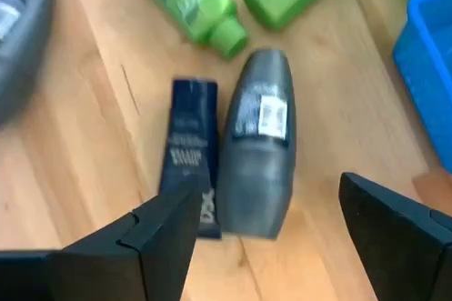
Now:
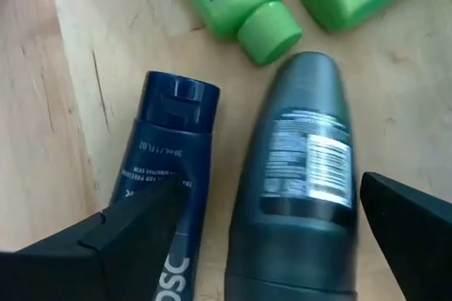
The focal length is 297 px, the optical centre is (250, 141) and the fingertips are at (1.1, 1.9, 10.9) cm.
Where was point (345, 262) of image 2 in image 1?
[285, 165]
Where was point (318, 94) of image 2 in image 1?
[272, 74]
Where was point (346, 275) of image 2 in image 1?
[286, 174]
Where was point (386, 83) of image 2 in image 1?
[314, 59]
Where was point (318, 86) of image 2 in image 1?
[272, 70]
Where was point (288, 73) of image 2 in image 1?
[252, 64]
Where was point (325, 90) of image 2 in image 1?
[277, 72]
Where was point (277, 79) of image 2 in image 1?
[245, 68]
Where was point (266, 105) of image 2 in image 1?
[239, 85]
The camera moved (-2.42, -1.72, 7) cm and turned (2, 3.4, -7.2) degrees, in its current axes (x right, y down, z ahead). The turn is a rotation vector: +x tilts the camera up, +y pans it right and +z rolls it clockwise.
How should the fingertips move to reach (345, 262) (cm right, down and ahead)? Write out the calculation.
Match in image 1: (285, 165)
Lens distortion: small
Without the rotation = (285, 165) rotated by (-2, -3.4, 7.2) degrees = (263, 178)
Shift in y = 178 - 262 = -84 px
Pixels from centre = 178 - 141 = 37 px
Depth = (focal length * move down - pixels from centre * move ahead) / shift = (297 * (-1.72) - 37 * 7) / (-84) = (-510.84 - 259) / (-84) = -769.84 / (-84) = 9.2 cm
Right of the camera = (x - centre x) * depth / focal length = (345 - 250) * 9.2 / 297 = 2.9 cm
Down from the camera = (y - centre y) * depth / focal length = (262 - 141) * 9.2 / 297 = 3.7 cm
From the fingertips = (right, down, depth) - fingertips = (2.9, 3.7, 9.2) - (1.1, 1.9, 10.9) = (1.8, 1.8, -1.7) cm
Between the fingers? maybe
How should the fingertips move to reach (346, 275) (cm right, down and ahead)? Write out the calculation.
Match in image 1: (286, 174)
Lens distortion: small
Without the rotation = (286, 174) rotated by (-2, -3.4, 7.2) degrees = (263, 187)
Shift in y = 187 - 275 = -88 px
Pixels from centre = 187 - 141 = 46 px
Depth = (focal length * move down - pixels from centre * move ahead) / shift = (297 * (-1.72) - 46 * 7) / (-88) = (-510.84 - 322) / (-88) = -832.84 / (-88) = 9.5 cm
Right of the camera = (x - centre x) * depth / focal length = (346 - 250) * 9.5 / 297 = 3.1 cm
Down from the camera = (y - centre y) * depth / focal length = (275 - 141) * 9.5 / 297 = 4.3 cm
From the fingertips = (right, down, depth) - fingertips = (3.1, 4.3, 9.5) - (1.1, 1.9, 10.9) = (2.0, 2.4, -1.4) cm
Between the fingers? maybe
